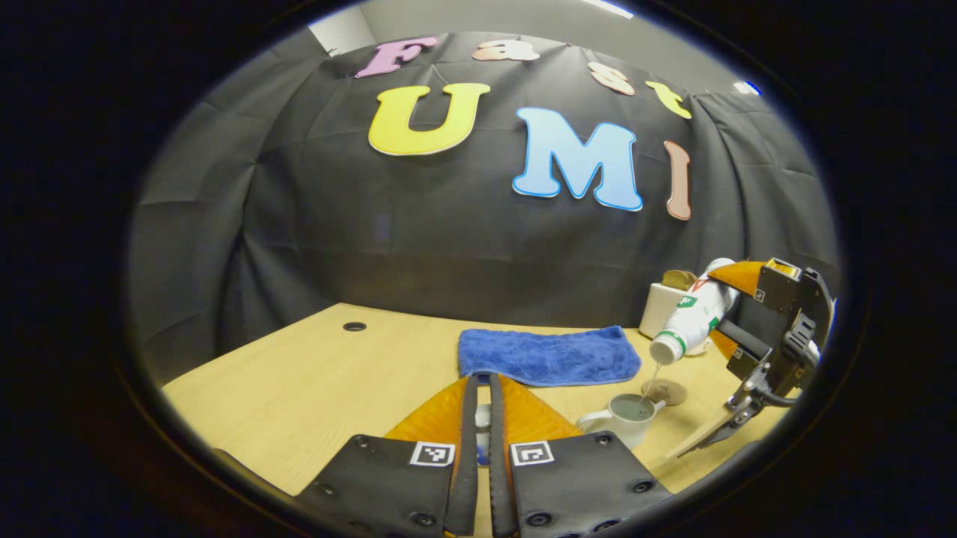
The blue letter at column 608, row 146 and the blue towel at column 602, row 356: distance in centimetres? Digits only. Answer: 66.6
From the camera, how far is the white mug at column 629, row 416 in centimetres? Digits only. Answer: 19.8
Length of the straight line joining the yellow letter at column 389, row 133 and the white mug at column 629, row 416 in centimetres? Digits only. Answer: 84.7
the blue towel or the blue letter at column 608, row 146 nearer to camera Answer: blue towel
